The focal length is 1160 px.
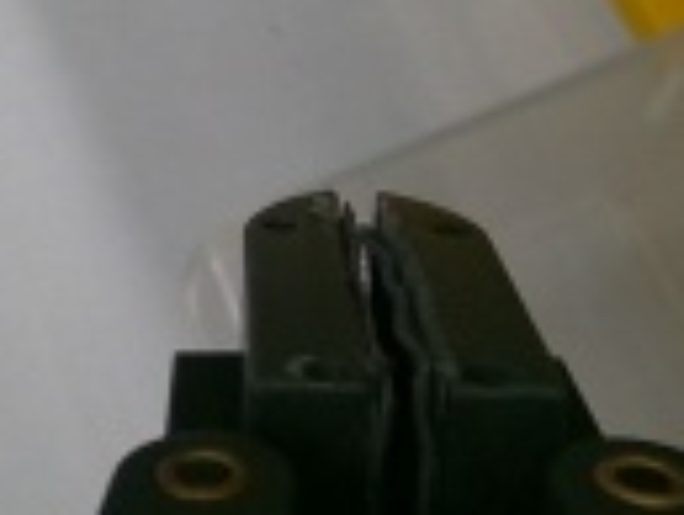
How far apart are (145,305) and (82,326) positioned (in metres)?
0.016

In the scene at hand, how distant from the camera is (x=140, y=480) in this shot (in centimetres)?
6.9

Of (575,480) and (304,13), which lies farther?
(304,13)

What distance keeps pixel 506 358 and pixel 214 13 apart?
213 mm

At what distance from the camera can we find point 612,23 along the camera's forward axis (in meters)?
0.272

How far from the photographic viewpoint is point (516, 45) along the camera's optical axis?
0.272 metres

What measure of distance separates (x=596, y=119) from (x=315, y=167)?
10.6cm

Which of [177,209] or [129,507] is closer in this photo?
[129,507]

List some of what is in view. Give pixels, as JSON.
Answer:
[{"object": "clear plastic drawer", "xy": [681, 337]}]

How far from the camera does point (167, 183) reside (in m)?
0.268

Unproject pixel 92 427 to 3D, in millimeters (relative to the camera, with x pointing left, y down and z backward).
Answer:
(56, 38, -255)

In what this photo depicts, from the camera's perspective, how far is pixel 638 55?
0.162 metres

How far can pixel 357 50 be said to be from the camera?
27.3 cm

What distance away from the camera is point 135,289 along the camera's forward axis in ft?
0.858

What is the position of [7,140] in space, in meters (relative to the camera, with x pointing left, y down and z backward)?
(0.081, -0.028, -0.272)

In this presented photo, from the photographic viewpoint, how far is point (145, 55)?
27.5 cm
